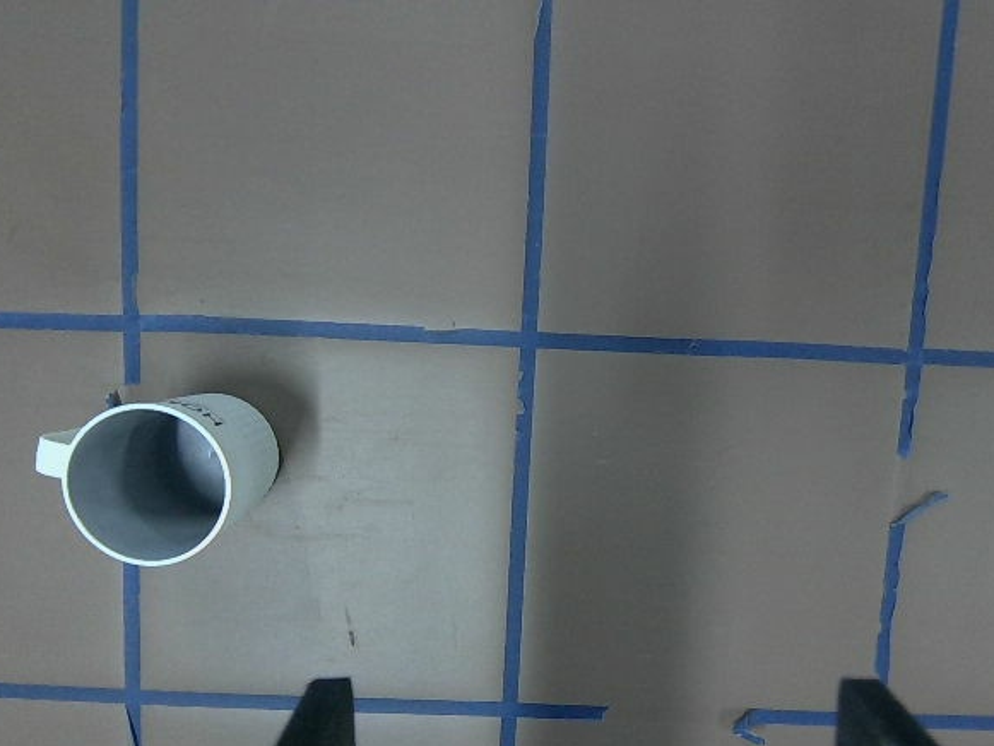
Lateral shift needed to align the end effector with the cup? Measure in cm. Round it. 24 centimeters to the left or so.
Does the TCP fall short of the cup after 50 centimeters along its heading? No.
